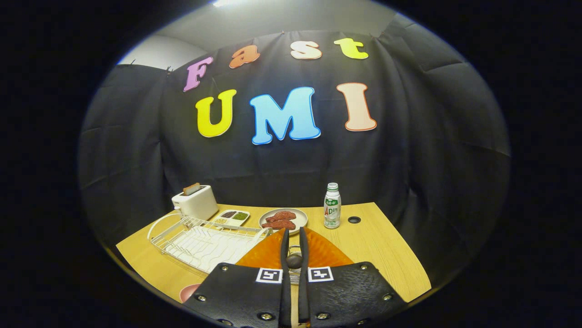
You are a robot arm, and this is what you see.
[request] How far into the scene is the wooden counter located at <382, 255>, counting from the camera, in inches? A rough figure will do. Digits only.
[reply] 12
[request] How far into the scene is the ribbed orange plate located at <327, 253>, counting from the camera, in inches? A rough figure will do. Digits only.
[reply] 4
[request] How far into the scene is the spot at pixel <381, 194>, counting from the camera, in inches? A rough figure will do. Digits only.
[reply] 27
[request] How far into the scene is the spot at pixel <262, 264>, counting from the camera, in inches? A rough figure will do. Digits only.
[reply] 3
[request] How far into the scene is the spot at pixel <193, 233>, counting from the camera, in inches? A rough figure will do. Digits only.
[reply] 18
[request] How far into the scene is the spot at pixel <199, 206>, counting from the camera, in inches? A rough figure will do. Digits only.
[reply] 22
